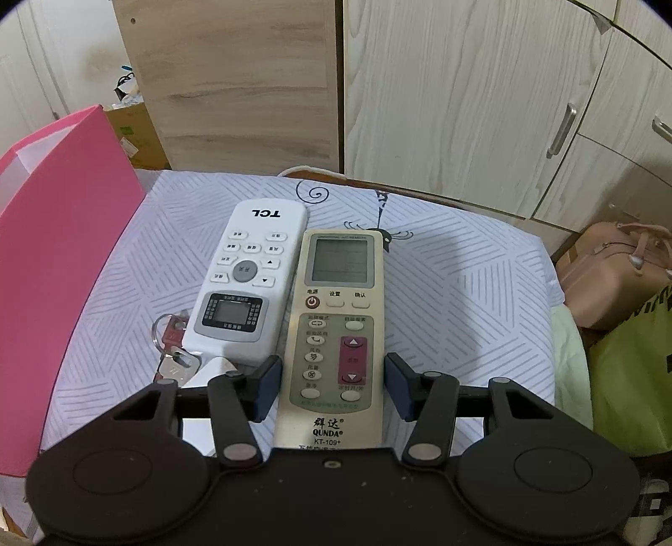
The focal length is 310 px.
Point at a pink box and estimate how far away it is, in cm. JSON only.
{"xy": [71, 190], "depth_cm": 16.5}
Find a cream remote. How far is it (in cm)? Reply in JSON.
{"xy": [330, 406], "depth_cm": 14.4}
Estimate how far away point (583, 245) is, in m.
0.472
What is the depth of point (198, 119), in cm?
54.8
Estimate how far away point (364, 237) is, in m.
0.197
